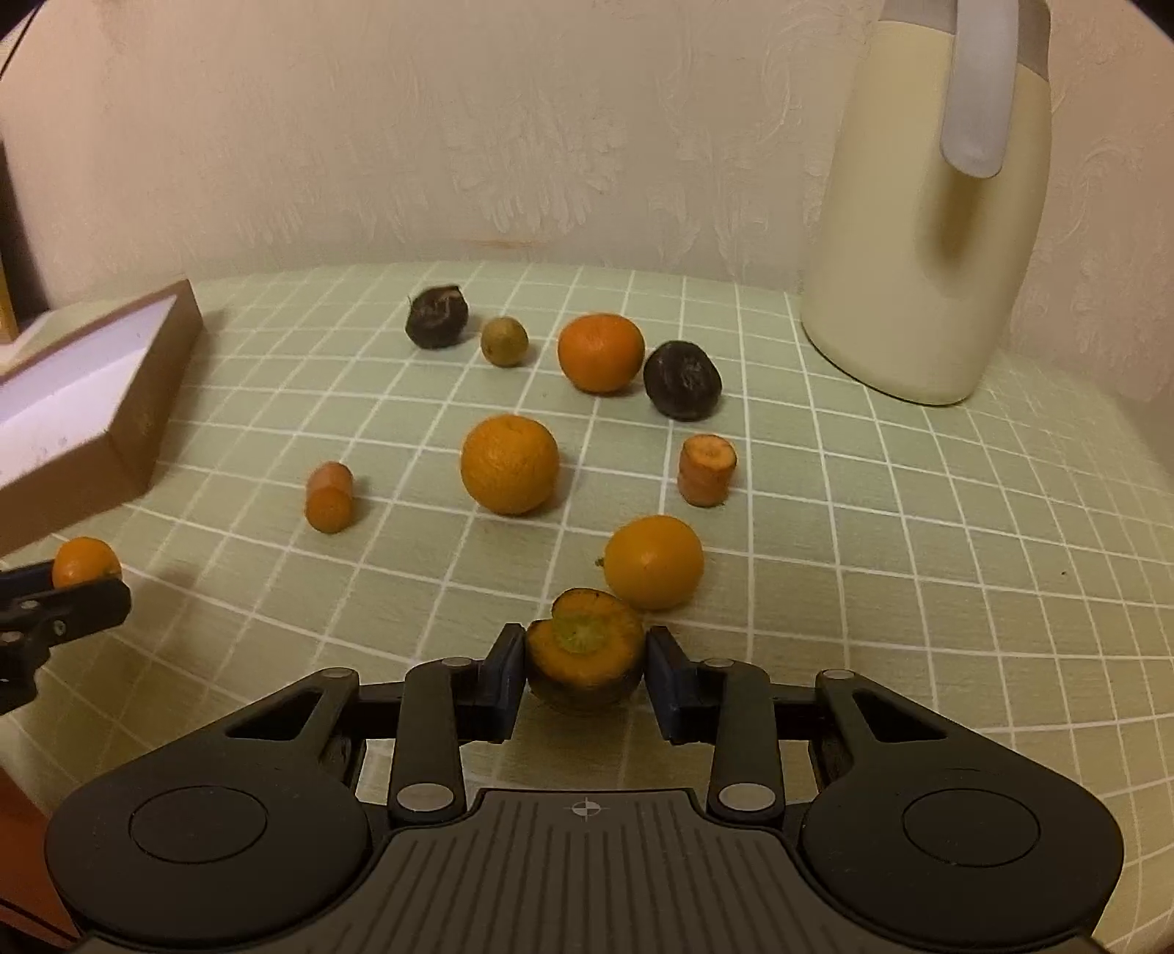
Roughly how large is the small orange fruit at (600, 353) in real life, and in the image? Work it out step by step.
True span: about 4.2 cm
Opposite edges: (558, 353), (643, 353)
Span in pixels = 643 - 558 = 85 px
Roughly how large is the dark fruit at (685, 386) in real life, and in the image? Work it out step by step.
True span: about 4.0 cm
Opposite edges: (659, 346), (705, 417)
Span in pixels = sqrt((705 - 659)^2 + (417 - 346)^2) = 85 px
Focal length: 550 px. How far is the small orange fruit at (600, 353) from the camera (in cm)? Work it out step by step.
Depth = focal length * true span / span in pixels = 550 * 4.2 / 85 = 27.2 cm
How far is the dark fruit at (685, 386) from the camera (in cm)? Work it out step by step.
Depth = focal length * true span / span in pixels = 550 * 4.0 / 85 = 25.9 cm
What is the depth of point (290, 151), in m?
0.351
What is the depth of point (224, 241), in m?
0.417
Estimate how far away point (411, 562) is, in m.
0.209
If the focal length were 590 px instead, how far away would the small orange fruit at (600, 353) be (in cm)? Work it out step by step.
Depth = focal length * true span / span in pixels = 590 * 4.2 / 85 = 29.2 cm
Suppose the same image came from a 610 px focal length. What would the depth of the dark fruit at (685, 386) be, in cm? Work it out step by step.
Depth = focal length * true span / span in pixels = 610 * 4.0 / 85 = 28.7 cm
